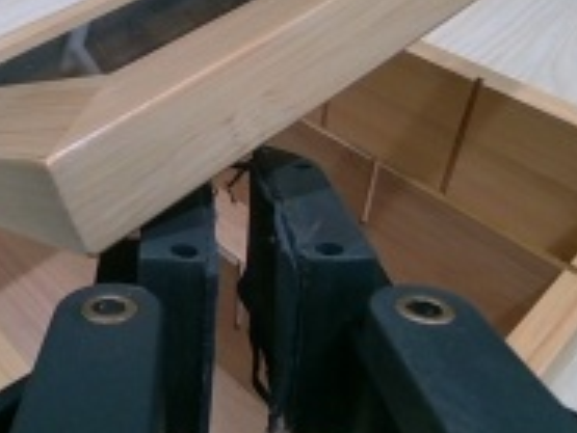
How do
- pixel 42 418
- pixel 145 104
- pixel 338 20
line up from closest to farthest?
pixel 42 418, pixel 145 104, pixel 338 20

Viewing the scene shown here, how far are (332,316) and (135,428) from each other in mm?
31

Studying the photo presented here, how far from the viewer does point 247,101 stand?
0.091 meters

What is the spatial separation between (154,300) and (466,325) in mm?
32

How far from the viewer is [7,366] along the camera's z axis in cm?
17.4

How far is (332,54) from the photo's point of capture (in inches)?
3.97

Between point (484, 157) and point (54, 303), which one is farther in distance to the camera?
point (484, 157)

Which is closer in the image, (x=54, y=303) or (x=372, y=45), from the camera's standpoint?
(x=372, y=45)

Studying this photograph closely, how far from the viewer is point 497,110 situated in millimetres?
290

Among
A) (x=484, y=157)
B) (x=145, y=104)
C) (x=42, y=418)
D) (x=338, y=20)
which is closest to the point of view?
(x=42, y=418)

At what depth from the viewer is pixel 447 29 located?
46.0cm

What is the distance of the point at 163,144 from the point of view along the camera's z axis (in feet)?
0.272

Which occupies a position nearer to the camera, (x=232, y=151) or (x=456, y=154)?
(x=232, y=151)

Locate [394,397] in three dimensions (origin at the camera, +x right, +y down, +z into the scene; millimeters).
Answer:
(10, 17, 68)

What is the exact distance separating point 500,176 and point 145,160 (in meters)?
0.249

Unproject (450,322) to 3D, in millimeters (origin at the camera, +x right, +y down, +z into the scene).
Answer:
(16, 11, 73)

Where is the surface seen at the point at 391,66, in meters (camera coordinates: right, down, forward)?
(0.044, -0.067, 0.309)

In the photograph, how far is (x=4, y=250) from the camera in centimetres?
29.4

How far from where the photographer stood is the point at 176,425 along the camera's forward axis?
8.4 centimetres

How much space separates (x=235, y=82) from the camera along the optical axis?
0.089 meters

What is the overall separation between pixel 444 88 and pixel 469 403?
0.252m

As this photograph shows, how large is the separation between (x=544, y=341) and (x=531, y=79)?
262mm
